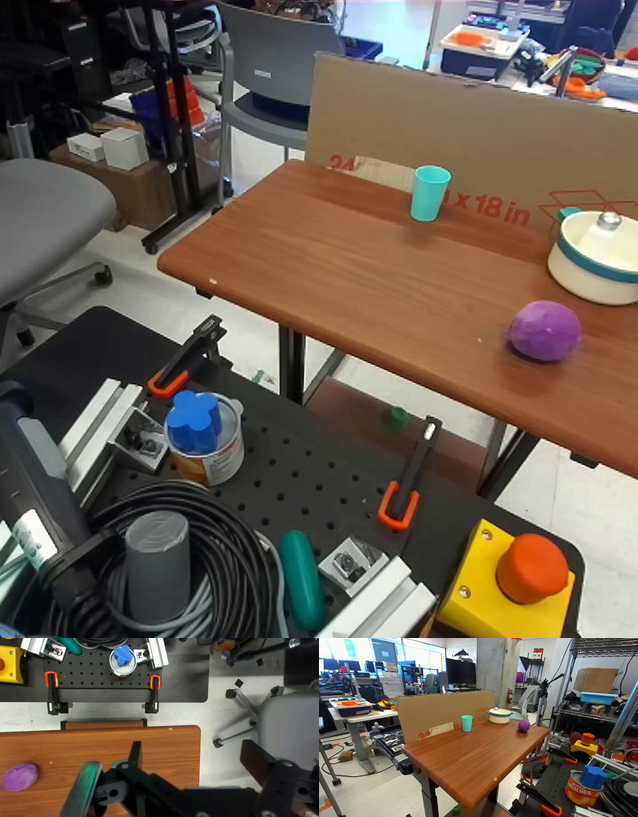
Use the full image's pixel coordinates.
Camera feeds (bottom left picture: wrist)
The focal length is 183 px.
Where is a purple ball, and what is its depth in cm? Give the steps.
Pixel: (19, 776)
Edge pixels: (14, 765), (26, 788)
Span in the image = √((26 - 14)² + (788 - 765)²) = 26 px
True span ≈ 5.6 cm
Distance from the camera = focal length · true span / span in the image = 183 · 5.6 / 26 = 39.4 cm
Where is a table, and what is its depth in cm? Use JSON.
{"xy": [169, 749], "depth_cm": 52.7}
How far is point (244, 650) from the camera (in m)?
0.522
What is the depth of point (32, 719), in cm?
109.0
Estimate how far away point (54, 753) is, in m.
0.457
